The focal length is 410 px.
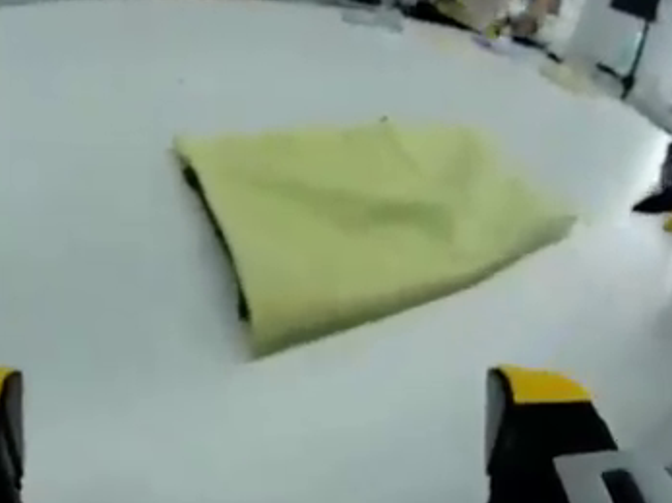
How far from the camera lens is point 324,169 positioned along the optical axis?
0.356 m

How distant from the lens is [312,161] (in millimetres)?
365

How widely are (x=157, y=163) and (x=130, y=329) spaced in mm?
166

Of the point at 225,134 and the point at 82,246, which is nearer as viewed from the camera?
the point at 82,246

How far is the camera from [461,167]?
432 millimetres

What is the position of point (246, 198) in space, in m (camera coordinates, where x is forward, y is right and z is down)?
(0.288, -0.064, -0.038)

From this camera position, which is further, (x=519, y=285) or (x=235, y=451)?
(x=519, y=285)

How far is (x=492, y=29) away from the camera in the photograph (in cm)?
136.4

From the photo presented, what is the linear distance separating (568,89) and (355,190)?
3.819 feet

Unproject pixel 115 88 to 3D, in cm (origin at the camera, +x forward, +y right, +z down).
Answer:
(39.3, -24.9, -18.4)

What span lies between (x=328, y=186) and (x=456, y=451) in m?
0.221

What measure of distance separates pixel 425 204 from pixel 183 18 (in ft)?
2.052

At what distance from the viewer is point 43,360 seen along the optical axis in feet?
0.554

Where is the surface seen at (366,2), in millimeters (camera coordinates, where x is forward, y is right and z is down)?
(2144, 244, -1461)

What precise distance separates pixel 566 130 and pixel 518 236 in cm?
51.2

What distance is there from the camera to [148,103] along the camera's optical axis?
383mm

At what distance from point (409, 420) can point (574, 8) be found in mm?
5302

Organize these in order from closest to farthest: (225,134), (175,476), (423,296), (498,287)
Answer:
1. (175,476)
2. (423,296)
3. (498,287)
4. (225,134)

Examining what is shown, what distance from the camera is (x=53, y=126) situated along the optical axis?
0.311 meters

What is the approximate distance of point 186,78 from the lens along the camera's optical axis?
0.452 meters

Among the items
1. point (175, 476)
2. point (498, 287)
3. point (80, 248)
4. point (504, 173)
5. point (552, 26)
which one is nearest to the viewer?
point (175, 476)

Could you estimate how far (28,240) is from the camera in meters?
0.216

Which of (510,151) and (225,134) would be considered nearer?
(225,134)
